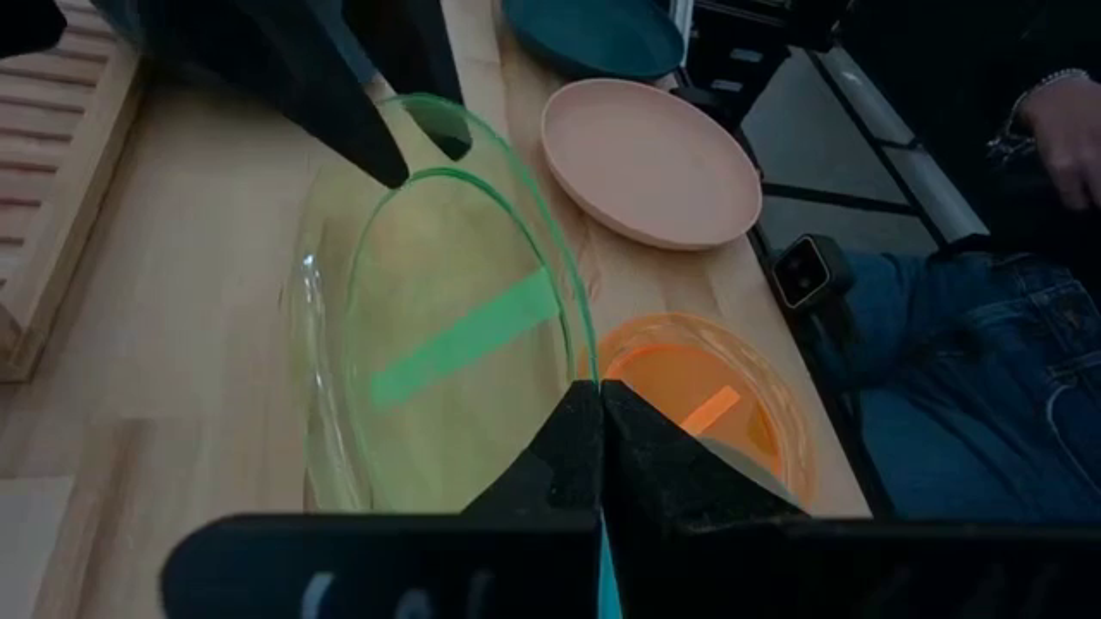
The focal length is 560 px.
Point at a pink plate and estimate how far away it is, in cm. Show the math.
Location: (656, 171)
Opposite edges: (544, 113), (755, 219)
Apparent span = √((755 - 544)² + (219 - 113)²) = 236 px
Real span ≈ 19.6 cm
Distance = focal length × real span / apparent span = 560 × 19.6 / 236 = 46.5 cm
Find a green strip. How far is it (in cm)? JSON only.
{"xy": [525, 306], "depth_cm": 14.8}
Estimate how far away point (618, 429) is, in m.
0.083
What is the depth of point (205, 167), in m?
0.355
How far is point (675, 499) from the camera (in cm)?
6.3
